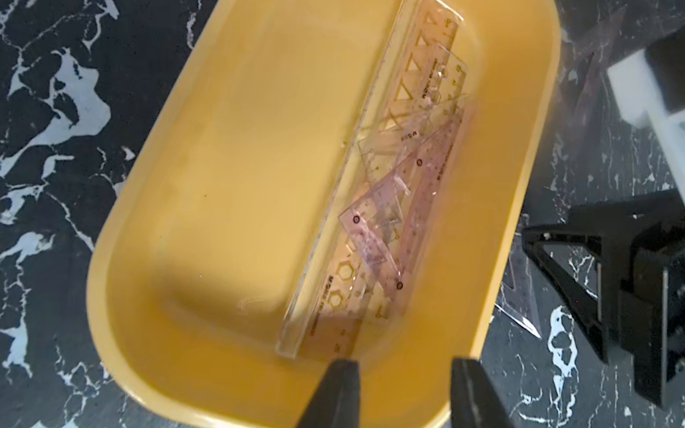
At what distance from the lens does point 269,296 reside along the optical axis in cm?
24.5

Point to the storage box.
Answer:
(201, 101)

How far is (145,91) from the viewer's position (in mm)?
229

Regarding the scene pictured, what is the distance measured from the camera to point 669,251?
6.92 inches

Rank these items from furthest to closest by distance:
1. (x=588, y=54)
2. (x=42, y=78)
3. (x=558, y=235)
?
(x=588, y=54) > (x=558, y=235) > (x=42, y=78)

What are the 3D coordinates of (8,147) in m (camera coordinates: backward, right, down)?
(-0.217, -0.143, -0.030)

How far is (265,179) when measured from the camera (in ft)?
0.793

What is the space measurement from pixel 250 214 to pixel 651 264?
0.188 m

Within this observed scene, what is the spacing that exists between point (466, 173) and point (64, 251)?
201mm

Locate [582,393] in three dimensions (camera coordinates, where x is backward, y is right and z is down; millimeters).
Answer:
(-310, 167, 114)

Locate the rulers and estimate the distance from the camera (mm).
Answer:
(392, 169), 258 mm

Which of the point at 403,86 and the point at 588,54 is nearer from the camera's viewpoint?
the point at 403,86

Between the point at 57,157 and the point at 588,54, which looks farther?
the point at 588,54

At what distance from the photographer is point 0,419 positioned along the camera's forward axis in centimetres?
22.3

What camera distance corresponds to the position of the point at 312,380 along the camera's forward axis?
0.792ft

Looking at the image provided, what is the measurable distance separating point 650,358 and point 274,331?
0.568 ft

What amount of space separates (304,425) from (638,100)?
17.6 centimetres

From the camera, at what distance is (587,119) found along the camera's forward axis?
0.307 metres

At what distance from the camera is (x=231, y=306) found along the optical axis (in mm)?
240
